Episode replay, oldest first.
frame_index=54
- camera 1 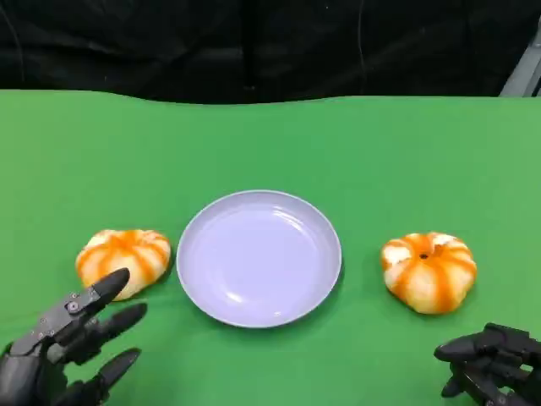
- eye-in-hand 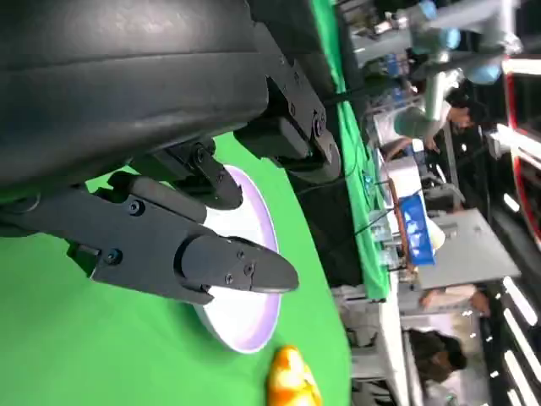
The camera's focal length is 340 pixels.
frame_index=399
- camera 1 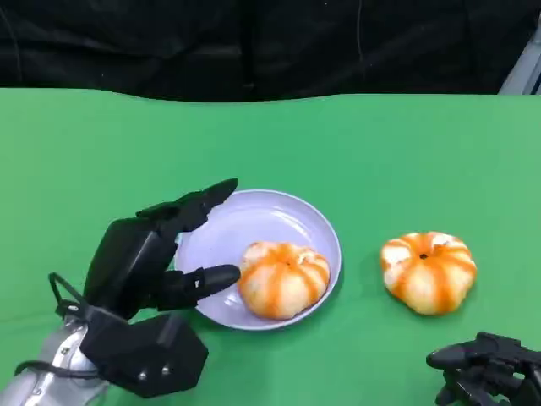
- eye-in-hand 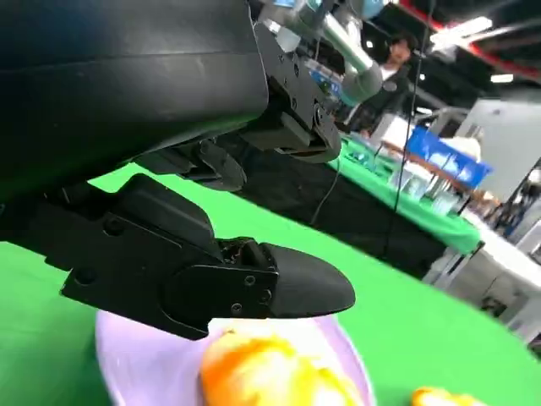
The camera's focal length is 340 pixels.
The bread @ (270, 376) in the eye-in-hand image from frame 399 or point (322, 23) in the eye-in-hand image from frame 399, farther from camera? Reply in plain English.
Of the bread @ (270, 376) in the eye-in-hand image from frame 399 and point (322, 23) in the eye-in-hand image from frame 399, the one with the larger depth is point (322, 23) in the eye-in-hand image from frame 399.
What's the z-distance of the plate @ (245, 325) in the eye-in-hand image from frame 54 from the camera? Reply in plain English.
The distance from the camera to the plate @ (245, 325) in the eye-in-hand image from frame 54 is 0.36 meters.
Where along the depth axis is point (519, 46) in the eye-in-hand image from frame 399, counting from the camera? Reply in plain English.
Along the camera's viewing axis, point (519, 46) in the eye-in-hand image from frame 399 is 4.74 meters out.
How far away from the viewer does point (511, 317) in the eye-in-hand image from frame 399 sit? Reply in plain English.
The z-distance from the camera to point (511, 317) in the eye-in-hand image from frame 399 is 1.01 meters.
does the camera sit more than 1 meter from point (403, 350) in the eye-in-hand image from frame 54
yes
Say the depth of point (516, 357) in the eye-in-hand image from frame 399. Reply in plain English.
The camera sees point (516, 357) in the eye-in-hand image from frame 399 at a depth of 0.48 meters.
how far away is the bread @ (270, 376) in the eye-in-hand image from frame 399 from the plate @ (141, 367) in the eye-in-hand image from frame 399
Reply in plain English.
The bread @ (270, 376) in the eye-in-hand image from frame 399 lies at a distance from the plate @ (141, 367) in the eye-in-hand image from frame 399 of about 0.07 meters.
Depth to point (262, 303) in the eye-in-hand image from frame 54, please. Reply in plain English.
Along the camera's viewing axis, point (262, 303) in the eye-in-hand image from frame 54 is 0.41 meters out.
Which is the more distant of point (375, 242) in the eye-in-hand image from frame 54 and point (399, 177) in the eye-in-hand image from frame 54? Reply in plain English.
Between point (375, 242) in the eye-in-hand image from frame 54 and point (399, 177) in the eye-in-hand image from frame 54, the one lying at greater depth is point (399, 177) in the eye-in-hand image from frame 54.
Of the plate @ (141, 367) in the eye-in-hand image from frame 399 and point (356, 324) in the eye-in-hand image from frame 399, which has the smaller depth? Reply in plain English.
Between the plate @ (141, 367) in the eye-in-hand image from frame 399 and point (356, 324) in the eye-in-hand image from frame 399, the one that comes first in depth is the plate @ (141, 367) in the eye-in-hand image from frame 399.
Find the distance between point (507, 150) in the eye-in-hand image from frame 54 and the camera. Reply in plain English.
The estimated depth of point (507, 150) in the eye-in-hand image from frame 54 from the camera is 5.18 meters.
